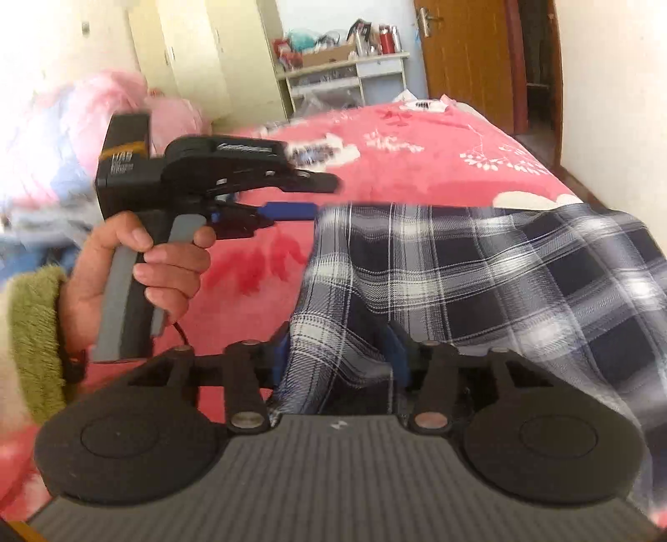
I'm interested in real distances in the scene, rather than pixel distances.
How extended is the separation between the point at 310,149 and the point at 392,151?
192 millimetres

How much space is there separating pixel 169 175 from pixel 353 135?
0.557 metres

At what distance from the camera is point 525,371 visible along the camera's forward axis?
7.2 centimetres

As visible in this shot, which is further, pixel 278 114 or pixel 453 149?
pixel 278 114

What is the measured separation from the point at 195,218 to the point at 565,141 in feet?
5.808

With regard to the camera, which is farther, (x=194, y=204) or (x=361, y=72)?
(x=361, y=72)

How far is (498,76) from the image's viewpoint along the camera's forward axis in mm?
1675

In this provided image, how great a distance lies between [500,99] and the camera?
1.769 metres

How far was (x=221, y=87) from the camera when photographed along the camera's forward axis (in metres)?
1.704

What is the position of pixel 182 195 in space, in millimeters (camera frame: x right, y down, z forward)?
(-104, -42, 186)

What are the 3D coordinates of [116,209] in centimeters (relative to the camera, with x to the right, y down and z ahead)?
(-14.7, -3.3, 16.5)

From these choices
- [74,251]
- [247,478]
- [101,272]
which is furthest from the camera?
[74,251]

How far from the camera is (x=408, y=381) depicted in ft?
0.286

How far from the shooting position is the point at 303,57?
163.3 centimetres

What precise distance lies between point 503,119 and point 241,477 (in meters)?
2.412

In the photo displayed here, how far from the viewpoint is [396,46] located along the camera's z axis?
1.563 m

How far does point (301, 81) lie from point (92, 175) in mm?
1458

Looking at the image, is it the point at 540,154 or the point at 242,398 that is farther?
the point at 540,154

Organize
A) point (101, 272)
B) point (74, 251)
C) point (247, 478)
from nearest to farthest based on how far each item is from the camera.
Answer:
point (247, 478) < point (101, 272) < point (74, 251)

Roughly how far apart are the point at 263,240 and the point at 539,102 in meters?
2.565

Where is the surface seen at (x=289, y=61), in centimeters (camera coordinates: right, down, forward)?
(-32.2, -126.9, 169.2)

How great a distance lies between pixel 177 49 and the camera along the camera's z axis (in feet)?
4.976

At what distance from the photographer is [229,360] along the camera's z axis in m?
0.081
